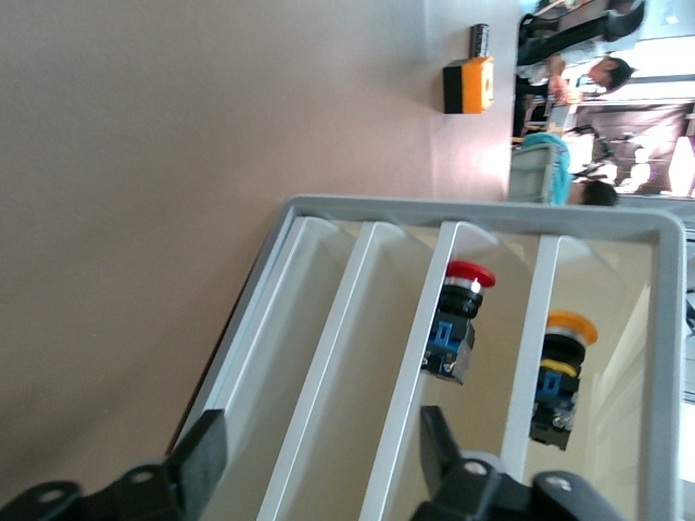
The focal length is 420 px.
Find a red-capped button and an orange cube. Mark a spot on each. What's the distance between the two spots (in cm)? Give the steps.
Red-capped button: pixel (462, 315), depth ≈ 27.4 cm
Orange cube: pixel (469, 86), depth ≈ 67.4 cm
Offset across the image ≈ 34.2 cm
Depth offset = 67.4 - 27.4 = 40.0 cm
Straight-line distance = sqrt(offset across the image^2 + depth offset^2) = sqrt(34.2^2 + 40.0^2) = 52.6 cm
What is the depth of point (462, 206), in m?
0.302
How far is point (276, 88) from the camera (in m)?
0.342
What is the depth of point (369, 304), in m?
0.336
